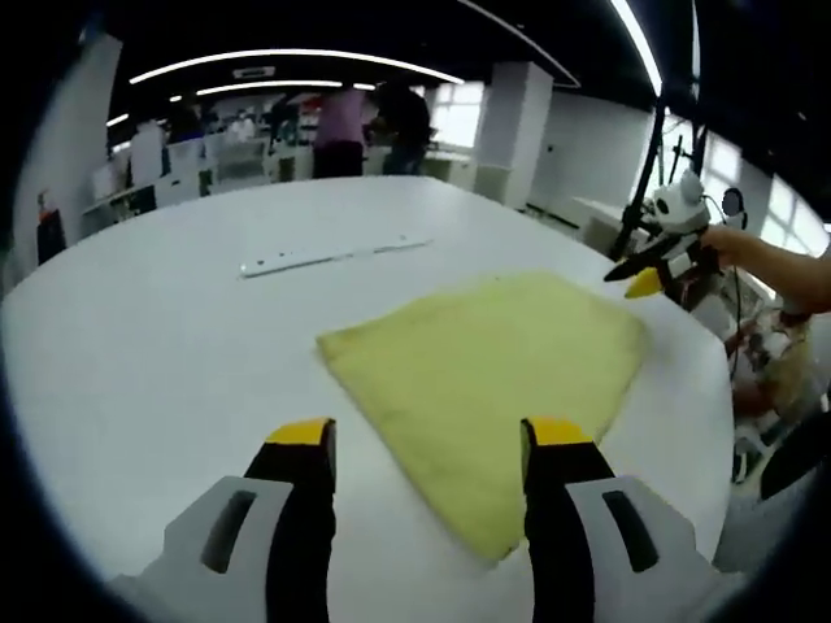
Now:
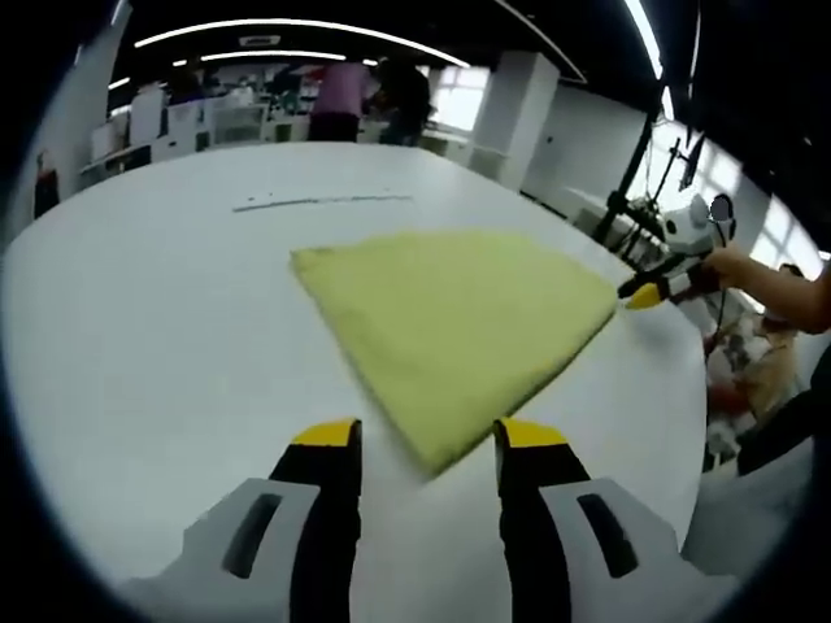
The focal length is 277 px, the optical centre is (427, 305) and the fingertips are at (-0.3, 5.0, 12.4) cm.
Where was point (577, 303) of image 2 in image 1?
[611, 353]
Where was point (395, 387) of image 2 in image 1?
[438, 478]
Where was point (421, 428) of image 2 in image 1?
[466, 513]
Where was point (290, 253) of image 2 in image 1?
[315, 340]
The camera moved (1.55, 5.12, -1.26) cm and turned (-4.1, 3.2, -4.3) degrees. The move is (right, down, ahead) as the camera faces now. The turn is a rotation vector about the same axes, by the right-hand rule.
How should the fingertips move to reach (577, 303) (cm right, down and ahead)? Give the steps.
Same point in image 1: (611, 353)
Lens distortion: too large to triangulate
Depth by eye ≈ 29.9 cm
Right of the camera ≈ 18.1 cm
Down from the camera ≈ -0.2 cm
From the fingertips = (right, down, depth) - fingertips = (18.1, -0.2, 29.9) - (-0.3, 5.0, 12.4) = (18.4, -5.2, 17.5) cm
Between the fingers? no
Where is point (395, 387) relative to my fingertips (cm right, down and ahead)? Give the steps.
Same point in image 1: (438, 478)
Lens distortion: too large to triangulate
Depth by eye ≈ 15.2 cm
Right of the camera ≈ -1.8 cm
Down from the camera ≈ 4.7 cm
From the fingertips = (right, down, depth) - fingertips = (-1.8, 4.7, 15.2) - (-0.3, 5.0, 12.4) = (-1.5, -0.3, 2.8) cm
Between the fingers? no
